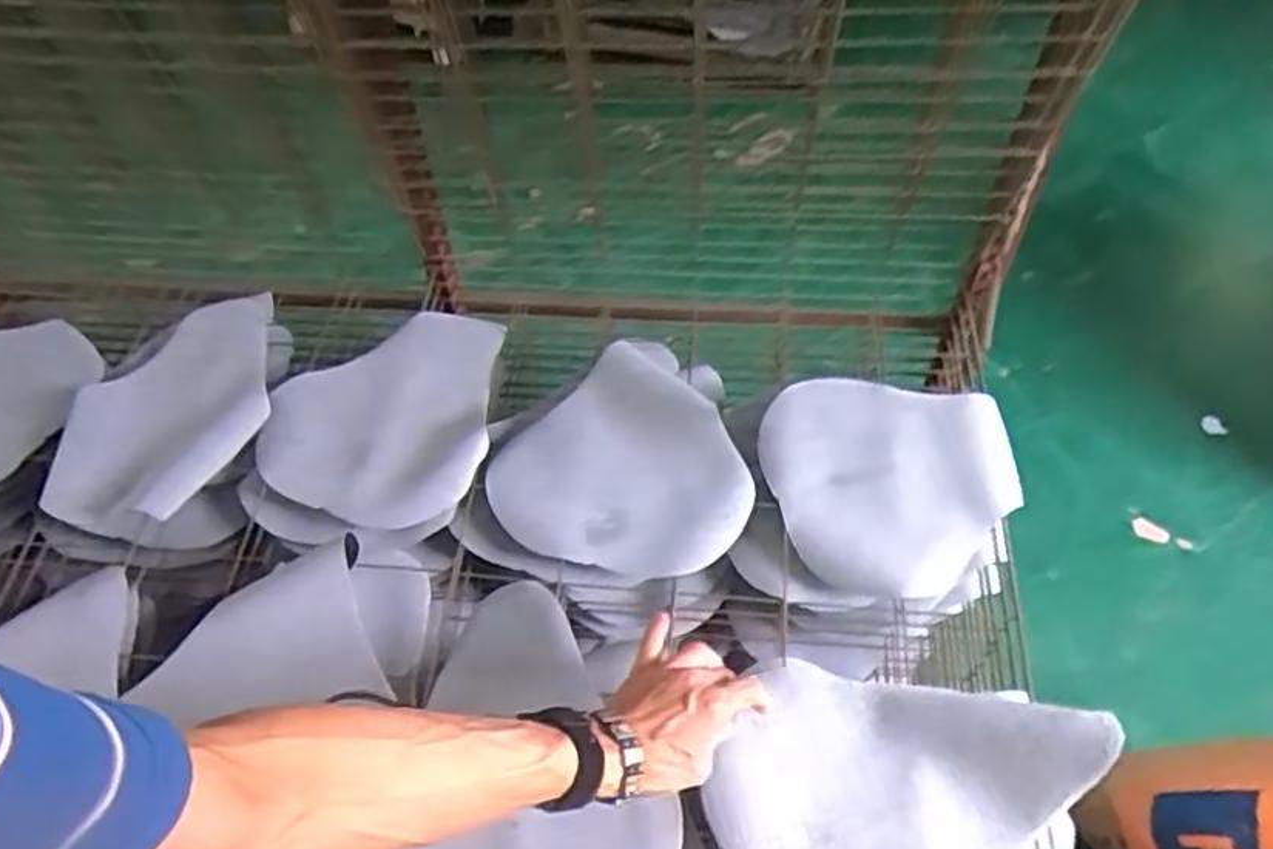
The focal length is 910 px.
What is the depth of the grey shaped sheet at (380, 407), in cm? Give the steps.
Opposite edges: (257, 437), (488, 435)
Real span ≈ 23.4 cm
Apparent span = √((488 − 257)² + (437 − 435)²) = 231 px
Distance = focal length × real span ÷ apparent span = 910 × 23.4 ÷ 231 = 92.2 cm
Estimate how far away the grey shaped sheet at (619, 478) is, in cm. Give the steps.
Opposite edges: (533, 553), (701, 393)
Real span ≈ 21.7 cm
Apparent span = √((701 − 533)² + (553 − 393)²) = 232 px
Distance = focal length × real span ÷ apparent span = 910 × 21.7 ÷ 232 = 85.1 cm
